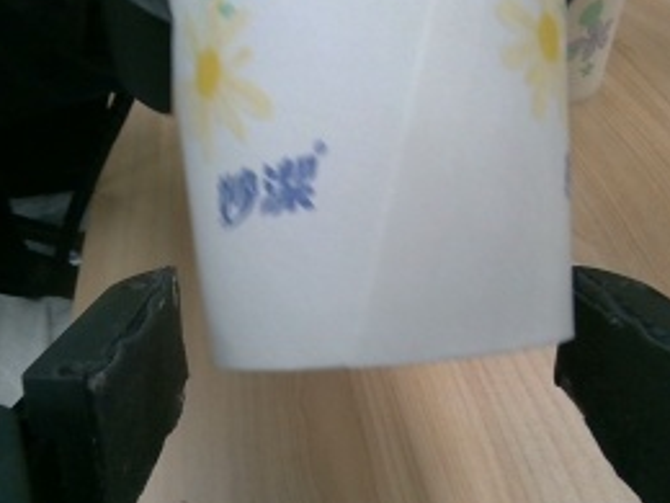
The distance from the camera to point column 364, row 197 is 7.2 cm.
The depth of point column 606, row 29 is 29.3 cm.
The camera's distance to point column 403, row 122 comes out to 7.2 cm.
Of the two, point column 377, row 393 and point column 431, row 217, the farther is point column 377, row 393.
